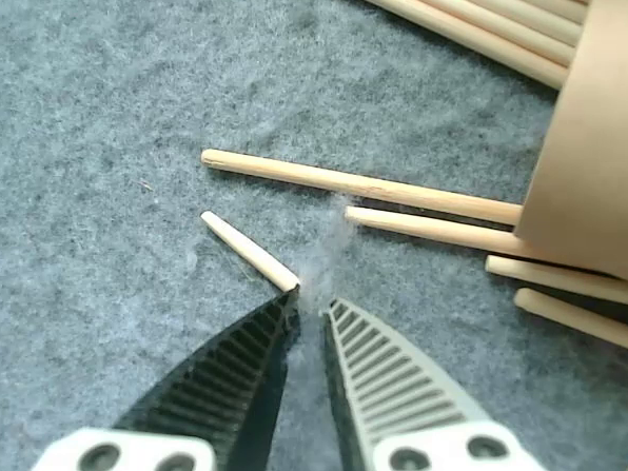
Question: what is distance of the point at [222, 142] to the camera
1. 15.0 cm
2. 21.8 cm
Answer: 1

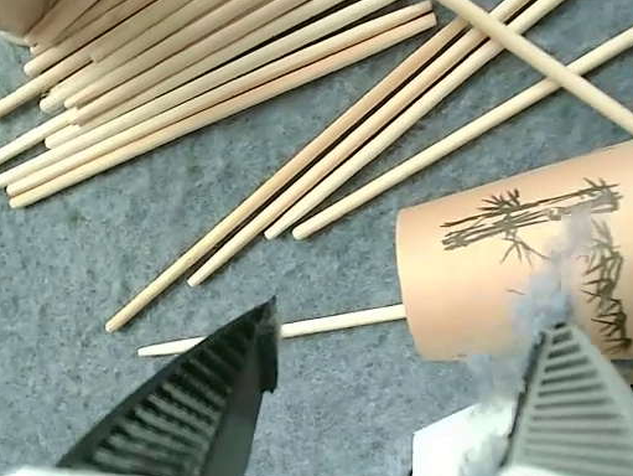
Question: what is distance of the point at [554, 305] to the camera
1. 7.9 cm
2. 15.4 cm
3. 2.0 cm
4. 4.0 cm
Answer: 2

